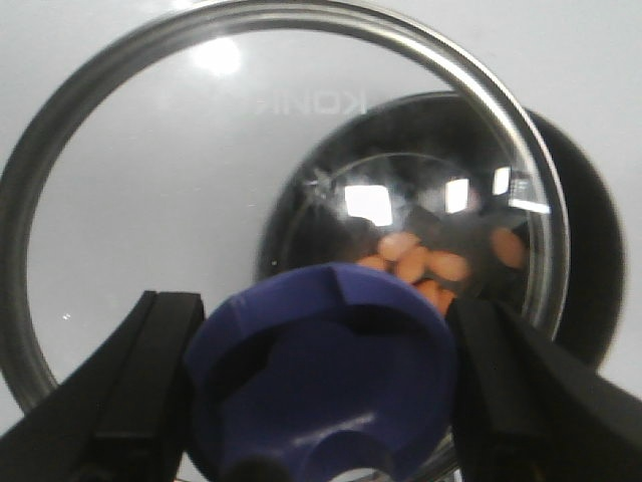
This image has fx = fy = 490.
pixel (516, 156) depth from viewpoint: 19 centimetres
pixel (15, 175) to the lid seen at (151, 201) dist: 15 centimetres
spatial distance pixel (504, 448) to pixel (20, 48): 34 centimetres
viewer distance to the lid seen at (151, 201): 31 centimetres
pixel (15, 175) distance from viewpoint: 15 centimetres
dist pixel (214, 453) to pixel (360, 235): 20 centimetres
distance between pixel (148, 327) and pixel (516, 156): 15 centimetres
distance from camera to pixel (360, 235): 29 centimetres
